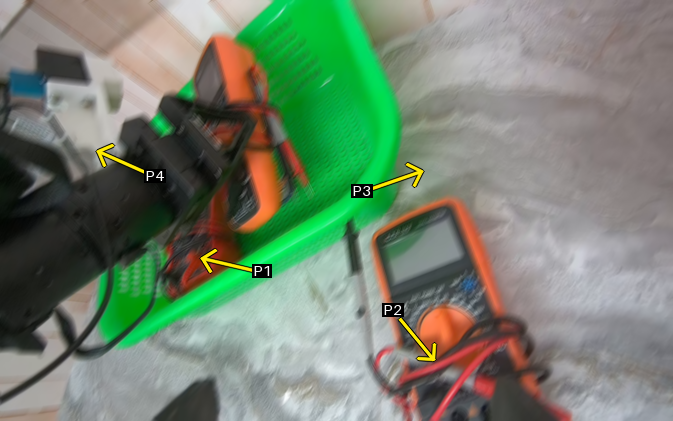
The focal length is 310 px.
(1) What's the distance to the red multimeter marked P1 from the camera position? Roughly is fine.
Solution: 324 mm
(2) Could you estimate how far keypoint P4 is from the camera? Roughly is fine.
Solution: 219 mm
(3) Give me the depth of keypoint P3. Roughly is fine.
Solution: 297 mm
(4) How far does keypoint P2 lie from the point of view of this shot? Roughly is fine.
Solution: 190 mm
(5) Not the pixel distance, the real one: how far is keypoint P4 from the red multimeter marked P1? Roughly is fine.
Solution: 136 mm
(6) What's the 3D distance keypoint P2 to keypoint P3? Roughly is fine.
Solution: 167 mm
